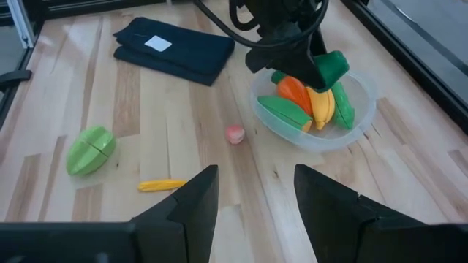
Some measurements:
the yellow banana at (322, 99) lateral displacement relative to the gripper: right by 0.119 m
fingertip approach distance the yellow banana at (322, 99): 0.254 m
